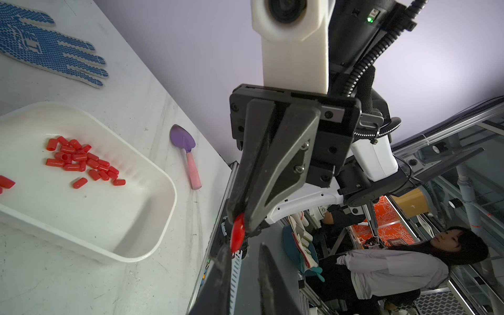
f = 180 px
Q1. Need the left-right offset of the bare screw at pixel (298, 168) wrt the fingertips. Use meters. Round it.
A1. Right: 0.04m.

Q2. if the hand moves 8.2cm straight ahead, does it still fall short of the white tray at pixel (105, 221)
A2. Yes.

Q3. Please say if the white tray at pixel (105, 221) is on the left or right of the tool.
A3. Left.

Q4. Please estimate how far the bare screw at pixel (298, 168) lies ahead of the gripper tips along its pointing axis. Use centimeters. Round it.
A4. 6cm.

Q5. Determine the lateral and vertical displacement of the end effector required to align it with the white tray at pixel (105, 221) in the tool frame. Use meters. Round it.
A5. Left: 0.24m and down: 0.14m.

